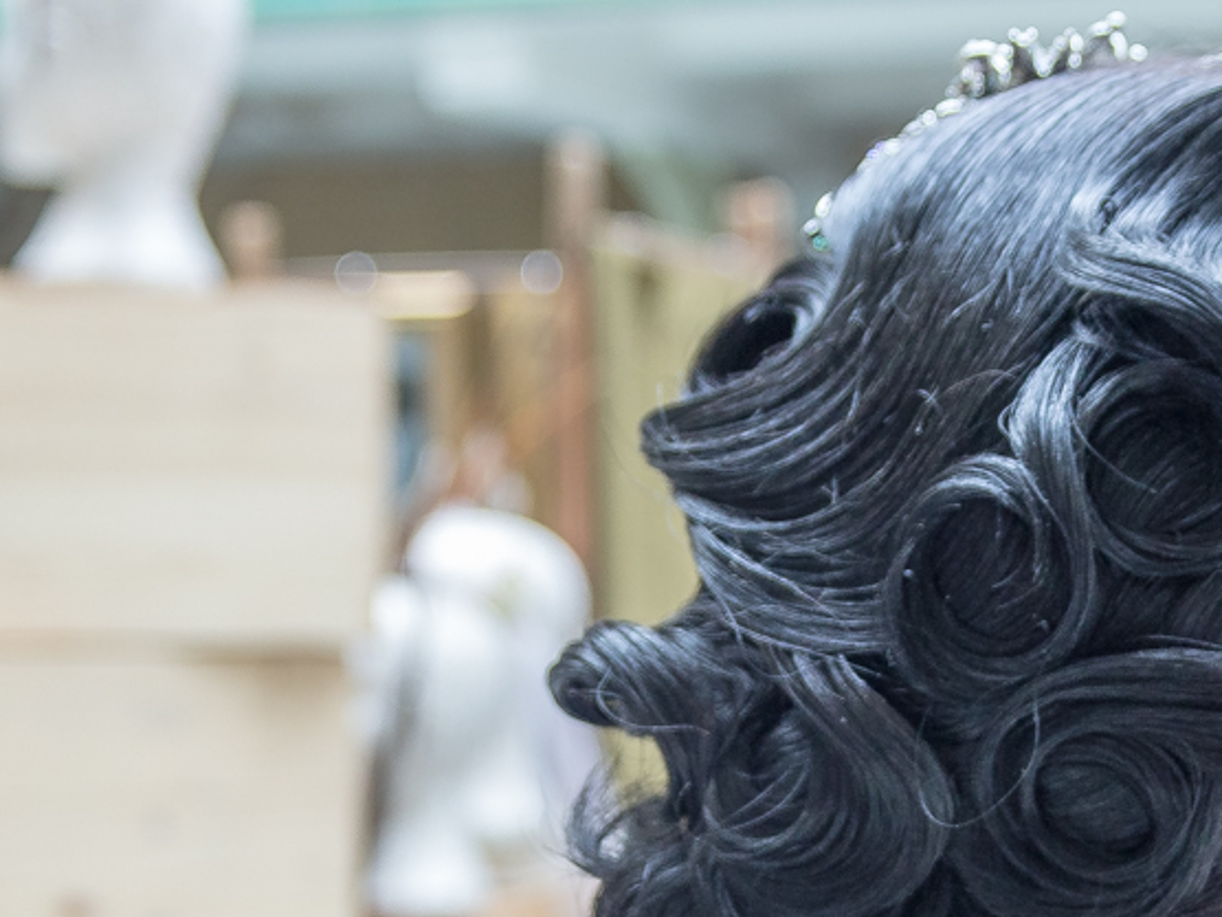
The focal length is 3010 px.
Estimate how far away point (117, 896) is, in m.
1.598
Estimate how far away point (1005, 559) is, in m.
0.909
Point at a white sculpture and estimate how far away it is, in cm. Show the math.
Position in the image: (473, 709)
Opposite edges: (447, 915), (491, 511)
Size in the image = √((491 - 447)² + (915 - 511)²) = 406 px
Physical size ≈ 27.0 cm
Distance from the camera = focal length × physical size / size in the image = 3010 × 27.0 / 406 = 200.2 cm
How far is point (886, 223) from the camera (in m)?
0.942
